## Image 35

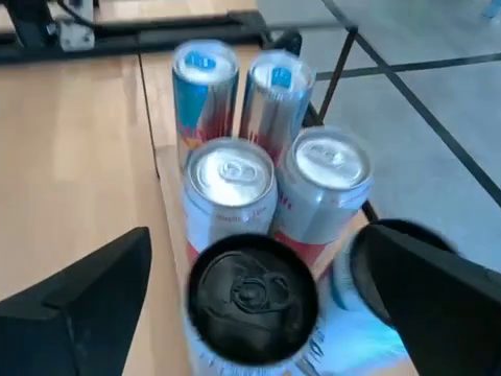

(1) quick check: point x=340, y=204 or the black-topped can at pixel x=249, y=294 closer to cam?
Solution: The black-topped can at pixel x=249, y=294
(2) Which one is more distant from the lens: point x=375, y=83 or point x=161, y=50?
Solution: Point x=375, y=83
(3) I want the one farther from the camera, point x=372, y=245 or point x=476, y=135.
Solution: Point x=476, y=135
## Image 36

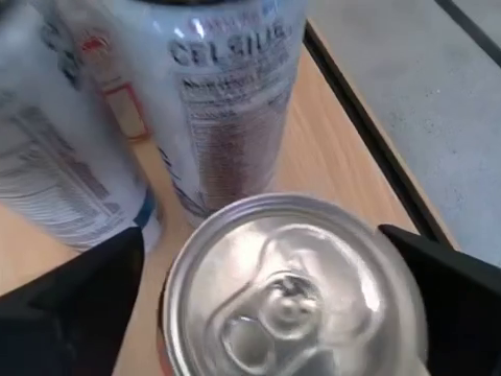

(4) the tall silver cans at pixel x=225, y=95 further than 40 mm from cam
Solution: Yep
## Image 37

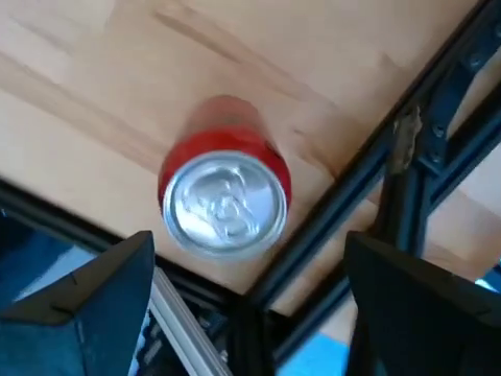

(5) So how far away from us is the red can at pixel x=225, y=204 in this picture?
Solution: ~160 mm
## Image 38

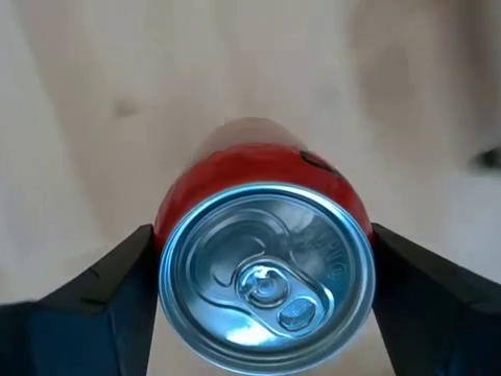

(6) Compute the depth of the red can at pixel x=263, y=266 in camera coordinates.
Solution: ~88 mm
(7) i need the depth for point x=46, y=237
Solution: ~268 mm
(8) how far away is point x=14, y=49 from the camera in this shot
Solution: ~243 mm
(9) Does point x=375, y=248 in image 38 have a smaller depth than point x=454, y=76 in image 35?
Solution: Yep
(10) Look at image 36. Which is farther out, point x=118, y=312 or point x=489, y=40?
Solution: Point x=489, y=40
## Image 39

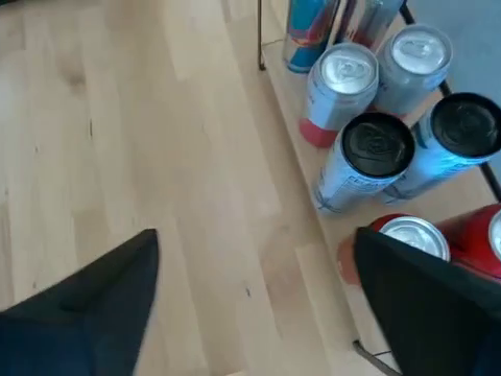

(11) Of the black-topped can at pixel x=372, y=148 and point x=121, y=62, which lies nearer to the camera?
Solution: The black-topped can at pixel x=372, y=148
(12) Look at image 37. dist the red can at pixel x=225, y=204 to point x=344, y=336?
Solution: ~257 mm
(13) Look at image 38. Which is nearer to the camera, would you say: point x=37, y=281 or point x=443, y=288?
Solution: Point x=443, y=288
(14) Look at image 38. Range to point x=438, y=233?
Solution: ~298 mm
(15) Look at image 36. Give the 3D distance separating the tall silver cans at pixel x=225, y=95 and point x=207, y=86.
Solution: ~6 mm
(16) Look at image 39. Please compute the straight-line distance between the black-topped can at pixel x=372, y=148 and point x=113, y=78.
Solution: ~419 mm
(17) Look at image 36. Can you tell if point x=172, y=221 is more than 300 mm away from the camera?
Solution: Nope
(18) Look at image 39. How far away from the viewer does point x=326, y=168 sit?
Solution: ~308 mm
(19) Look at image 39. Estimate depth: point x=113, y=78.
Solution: ~511 mm
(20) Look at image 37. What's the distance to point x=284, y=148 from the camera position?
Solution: ~275 mm
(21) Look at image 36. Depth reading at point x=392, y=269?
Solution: ~77 mm
